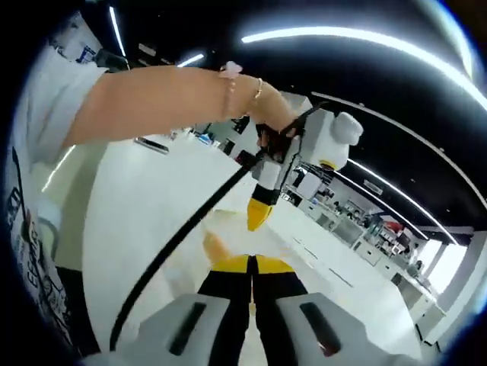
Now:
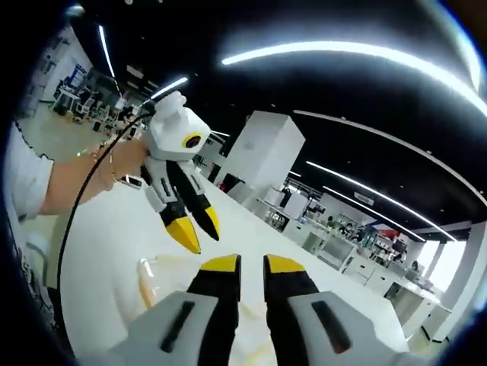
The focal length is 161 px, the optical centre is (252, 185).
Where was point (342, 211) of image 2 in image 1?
[350, 198]
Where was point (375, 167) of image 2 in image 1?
[387, 157]
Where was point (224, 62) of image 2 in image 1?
[243, 40]
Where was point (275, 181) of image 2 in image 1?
hidden
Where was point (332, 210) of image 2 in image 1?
[340, 196]
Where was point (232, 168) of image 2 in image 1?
[247, 145]
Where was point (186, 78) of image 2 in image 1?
[203, 55]
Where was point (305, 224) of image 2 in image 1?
[316, 205]
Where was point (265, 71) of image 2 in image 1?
[285, 51]
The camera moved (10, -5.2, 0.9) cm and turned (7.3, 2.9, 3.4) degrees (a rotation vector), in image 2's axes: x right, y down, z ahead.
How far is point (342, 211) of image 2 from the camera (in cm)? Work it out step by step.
In image 1: (350, 198)
Lens distortion: too large to triangulate
Depth ≈ 454.7 cm
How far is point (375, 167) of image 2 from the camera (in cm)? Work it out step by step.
In image 1: (387, 157)
Lens distortion: too large to triangulate
Depth ≈ 286.3 cm
